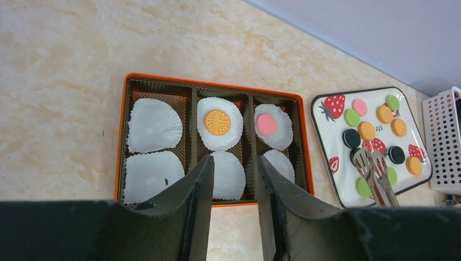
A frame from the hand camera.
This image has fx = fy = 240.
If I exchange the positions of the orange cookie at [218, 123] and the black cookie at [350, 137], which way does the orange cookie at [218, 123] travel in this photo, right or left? right
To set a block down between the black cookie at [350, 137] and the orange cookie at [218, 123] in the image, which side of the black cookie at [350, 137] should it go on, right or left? left
